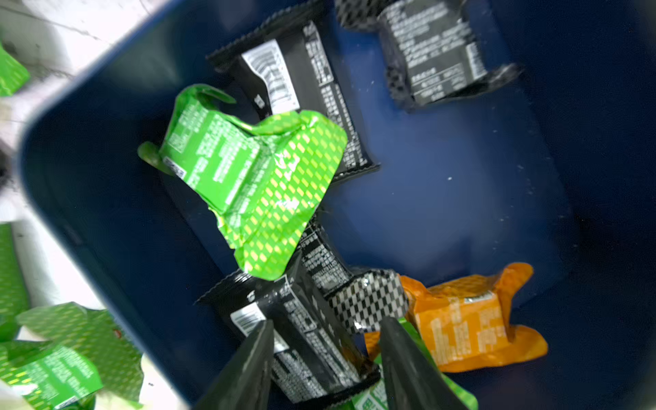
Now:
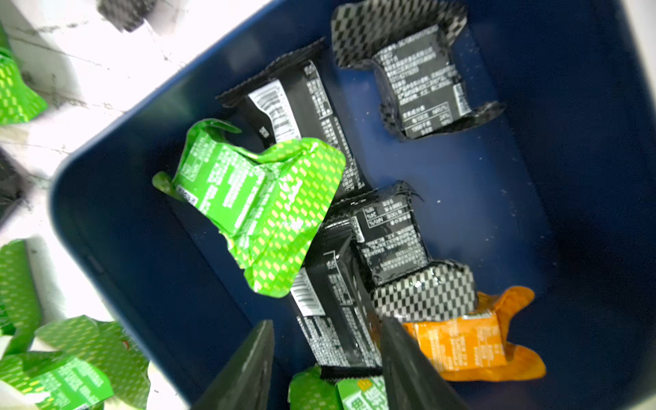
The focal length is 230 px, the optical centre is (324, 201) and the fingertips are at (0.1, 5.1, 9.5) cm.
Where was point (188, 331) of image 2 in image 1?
[181, 316]
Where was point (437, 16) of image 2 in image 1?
out of view
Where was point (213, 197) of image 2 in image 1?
[202, 171]
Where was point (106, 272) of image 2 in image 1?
[85, 246]
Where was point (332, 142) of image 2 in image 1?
[333, 112]
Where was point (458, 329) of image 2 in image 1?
[461, 314]
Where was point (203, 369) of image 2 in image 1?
[198, 358]
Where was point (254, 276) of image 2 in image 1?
[245, 257]
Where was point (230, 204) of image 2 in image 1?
[221, 179]
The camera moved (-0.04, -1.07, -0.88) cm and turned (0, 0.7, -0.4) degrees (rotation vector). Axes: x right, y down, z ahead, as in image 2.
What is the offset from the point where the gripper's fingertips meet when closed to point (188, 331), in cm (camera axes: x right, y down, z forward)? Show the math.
Match in image 1: (181, 316)
Lens distortion: small, but non-square pixels can throw off triangulation
Depth by eye ≈ 10.0 cm
Right of the camera ≈ -5.9 cm
Down from the camera ≈ 5.3 cm
From the fingertips = (right, down, depth) − fingertips = (-5.9, 5.3, 10.0) − (0.1, 5.1, 9.5) = (-6.0, 0.2, 0.5) cm
Would closing now pinch that exact spot? no
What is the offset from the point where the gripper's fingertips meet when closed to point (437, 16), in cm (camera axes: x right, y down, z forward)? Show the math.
Match in image 1: out of view, so can't triangulate
Depth by eye ≈ 10.2 cm
Right of the camera ≈ 5.0 cm
Down from the camera ≈ -7.7 cm
From the fingertips = (right, down, depth) − fingertips = (5.0, -7.7, 10.2) − (0.1, 5.1, 9.5) = (4.9, -12.8, 0.7) cm
Would closing now pinch that exact spot? no
